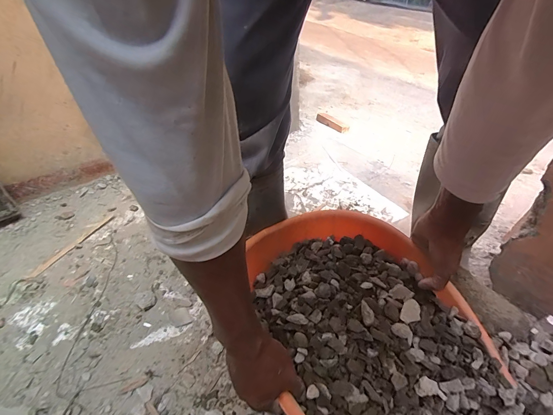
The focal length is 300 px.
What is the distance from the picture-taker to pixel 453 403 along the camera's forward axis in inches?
17.38

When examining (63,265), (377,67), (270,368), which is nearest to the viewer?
(270,368)

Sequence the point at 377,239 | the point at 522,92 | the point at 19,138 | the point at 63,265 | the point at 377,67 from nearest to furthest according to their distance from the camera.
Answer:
the point at 522,92
the point at 377,239
the point at 63,265
the point at 19,138
the point at 377,67

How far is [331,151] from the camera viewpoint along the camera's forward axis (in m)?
1.234

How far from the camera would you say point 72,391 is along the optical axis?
0.578m

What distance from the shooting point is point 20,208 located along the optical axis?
970 millimetres

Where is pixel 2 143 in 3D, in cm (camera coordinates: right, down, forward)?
(-80.5, -18.7, 89.2)

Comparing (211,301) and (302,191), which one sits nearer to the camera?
(211,301)

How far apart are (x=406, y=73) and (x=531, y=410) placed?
1.974m

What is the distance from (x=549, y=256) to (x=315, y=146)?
0.870m

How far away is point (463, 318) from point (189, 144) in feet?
1.604

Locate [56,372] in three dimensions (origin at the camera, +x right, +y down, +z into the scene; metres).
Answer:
(-0.443, 0.333, 0.612)

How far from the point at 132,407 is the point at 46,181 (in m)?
0.848

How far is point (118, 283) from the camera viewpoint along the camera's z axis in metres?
0.785

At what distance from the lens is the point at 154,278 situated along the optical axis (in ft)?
2.602

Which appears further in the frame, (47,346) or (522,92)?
(47,346)

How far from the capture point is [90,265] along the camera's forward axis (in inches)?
32.80

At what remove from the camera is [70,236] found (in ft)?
3.043

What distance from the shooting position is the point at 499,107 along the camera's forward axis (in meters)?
0.276

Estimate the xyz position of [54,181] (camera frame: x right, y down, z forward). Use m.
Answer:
(-0.768, -0.088, 1.048)

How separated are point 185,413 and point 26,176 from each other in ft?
3.008

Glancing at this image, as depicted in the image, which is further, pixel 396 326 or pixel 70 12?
pixel 396 326

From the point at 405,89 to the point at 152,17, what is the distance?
1.923 metres
